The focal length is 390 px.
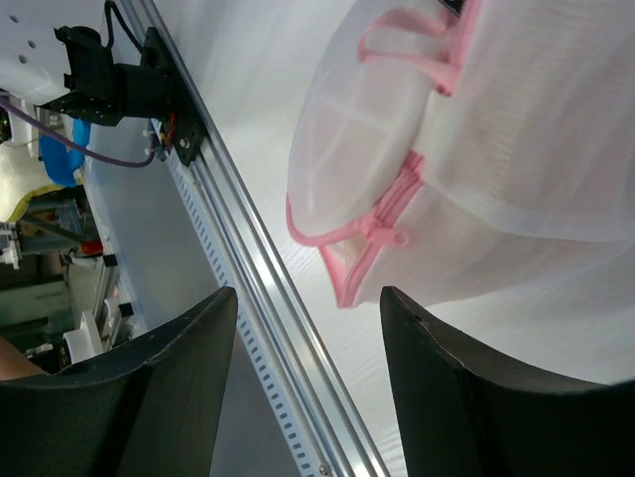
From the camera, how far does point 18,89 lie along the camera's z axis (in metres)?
0.366

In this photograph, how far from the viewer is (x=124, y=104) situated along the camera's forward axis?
454 millimetres

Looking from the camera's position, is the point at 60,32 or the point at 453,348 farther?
the point at 60,32

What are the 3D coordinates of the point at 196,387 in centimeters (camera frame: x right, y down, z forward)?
(-3.1, 3.7, 9.9)

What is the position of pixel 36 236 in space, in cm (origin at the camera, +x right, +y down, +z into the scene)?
(-257.6, -5.4, 352.1)

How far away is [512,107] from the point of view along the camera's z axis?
130 mm

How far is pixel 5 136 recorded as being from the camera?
3.995ft

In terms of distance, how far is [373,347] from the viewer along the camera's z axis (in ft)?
1.009

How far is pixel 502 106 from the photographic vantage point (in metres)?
0.131

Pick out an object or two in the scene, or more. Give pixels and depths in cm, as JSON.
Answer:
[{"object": "laundry bag", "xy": [516, 149], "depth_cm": 13.3}]

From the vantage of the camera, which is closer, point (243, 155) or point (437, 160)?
point (437, 160)

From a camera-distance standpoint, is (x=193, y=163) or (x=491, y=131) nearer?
(x=491, y=131)

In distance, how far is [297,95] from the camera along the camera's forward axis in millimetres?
329

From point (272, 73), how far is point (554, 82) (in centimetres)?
27.4

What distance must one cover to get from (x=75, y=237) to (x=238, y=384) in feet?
12.489

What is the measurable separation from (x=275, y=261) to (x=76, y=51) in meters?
0.296

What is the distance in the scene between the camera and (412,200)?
6.29 inches

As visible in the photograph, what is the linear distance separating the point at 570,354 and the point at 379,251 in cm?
11.9
